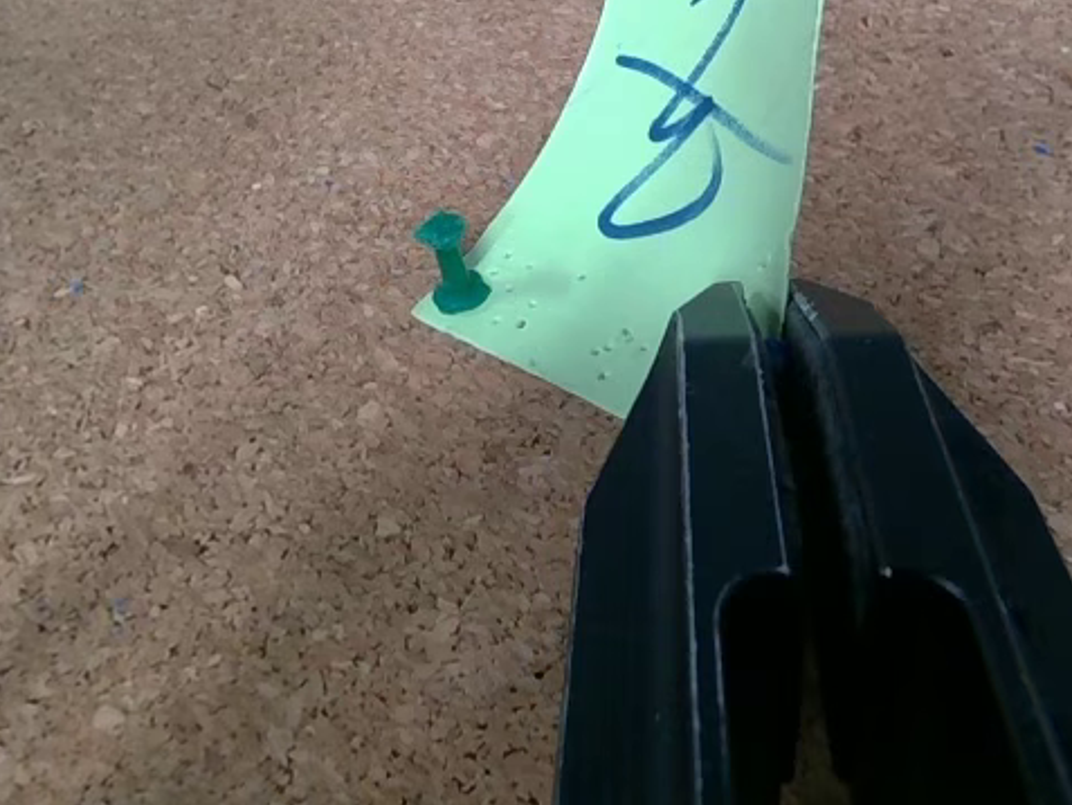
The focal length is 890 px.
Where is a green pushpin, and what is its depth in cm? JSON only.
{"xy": [455, 264], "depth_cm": 11.3}
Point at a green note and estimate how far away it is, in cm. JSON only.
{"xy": [695, 106], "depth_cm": 12.6}
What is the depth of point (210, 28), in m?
0.168
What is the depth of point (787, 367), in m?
0.090
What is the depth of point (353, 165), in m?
0.139
